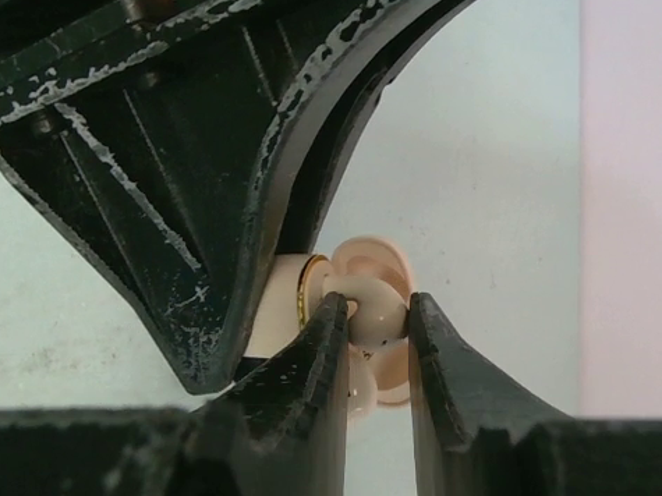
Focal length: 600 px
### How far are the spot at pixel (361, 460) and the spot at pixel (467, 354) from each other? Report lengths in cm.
43.4 cm.

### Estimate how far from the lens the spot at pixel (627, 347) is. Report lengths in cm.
68.1 cm.

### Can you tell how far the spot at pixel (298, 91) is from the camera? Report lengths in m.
0.097 m.

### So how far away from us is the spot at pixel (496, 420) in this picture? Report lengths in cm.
7.2 cm.

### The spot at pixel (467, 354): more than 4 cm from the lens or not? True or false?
True.

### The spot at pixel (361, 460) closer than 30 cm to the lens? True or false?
False.

